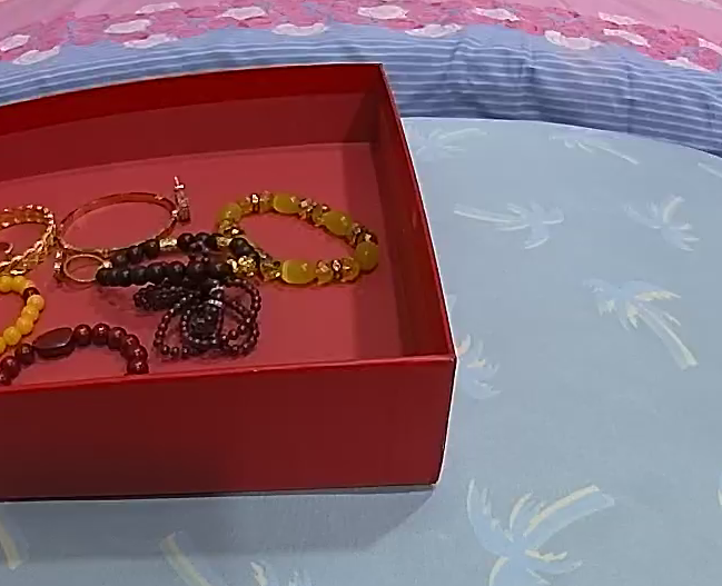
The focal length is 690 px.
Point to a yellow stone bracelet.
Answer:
(304, 242)

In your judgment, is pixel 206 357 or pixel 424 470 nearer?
pixel 424 470

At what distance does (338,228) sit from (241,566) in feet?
0.541

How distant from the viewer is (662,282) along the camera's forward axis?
0.920ft

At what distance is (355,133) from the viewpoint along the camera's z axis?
1.243 ft

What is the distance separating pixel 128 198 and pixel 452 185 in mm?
161

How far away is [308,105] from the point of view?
0.367 metres

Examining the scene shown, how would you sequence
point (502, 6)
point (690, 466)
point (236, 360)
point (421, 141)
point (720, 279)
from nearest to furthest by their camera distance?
point (690, 466), point (236, 360), point (720, 279), point (421, 141), point (502, 6)

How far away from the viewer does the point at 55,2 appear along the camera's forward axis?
2.031 ft

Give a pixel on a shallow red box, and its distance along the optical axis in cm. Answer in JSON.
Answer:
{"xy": [104, 437], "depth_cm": 17.4}

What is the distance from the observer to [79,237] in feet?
1.035

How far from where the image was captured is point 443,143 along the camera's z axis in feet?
1.250

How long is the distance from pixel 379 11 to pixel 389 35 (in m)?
0.070

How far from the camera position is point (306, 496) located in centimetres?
19.4

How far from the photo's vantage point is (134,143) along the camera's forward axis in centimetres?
37.0

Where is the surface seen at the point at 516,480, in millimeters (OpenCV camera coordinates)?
(47, 55, 199)

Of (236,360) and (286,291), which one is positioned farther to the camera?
(286,291)

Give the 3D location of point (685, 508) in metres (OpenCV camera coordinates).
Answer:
(0.102, 0.061, 0.189)

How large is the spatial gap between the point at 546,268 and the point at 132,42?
343 mm

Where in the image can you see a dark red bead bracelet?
[76,354]
